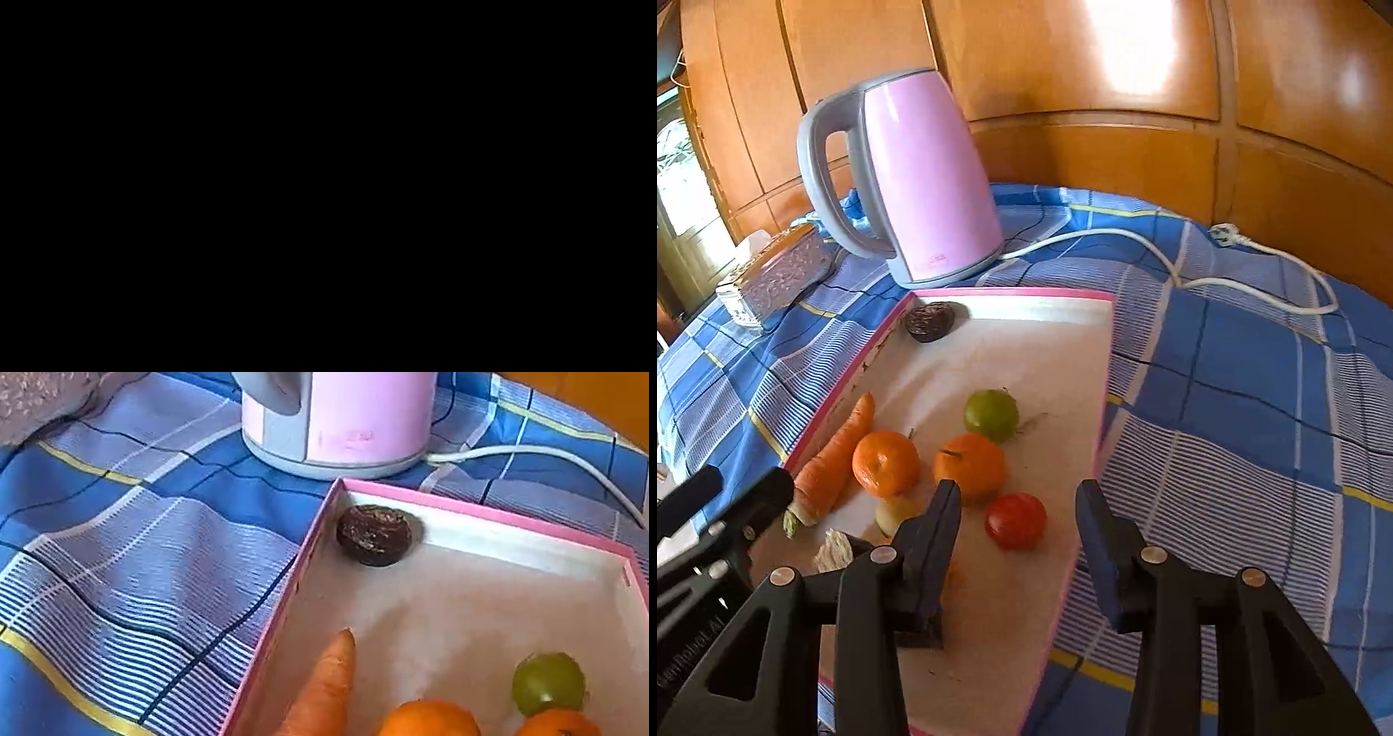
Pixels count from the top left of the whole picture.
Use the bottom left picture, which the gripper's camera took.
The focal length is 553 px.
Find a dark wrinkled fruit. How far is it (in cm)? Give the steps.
Location: (376, 534)
Endpoints: (337, 535), (413, 535)
Size in the image = 413 - 337 = 76 px
Physical size ≈ 4.3 cm
Depth = focal length × physical size / size in the image = 553 × 4.3 / 76 = 31.3 cm
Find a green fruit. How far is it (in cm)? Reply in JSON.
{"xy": [549, 682], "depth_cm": 21.0}
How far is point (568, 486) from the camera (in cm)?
39.1
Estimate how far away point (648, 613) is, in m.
0.255
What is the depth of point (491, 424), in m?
0.489
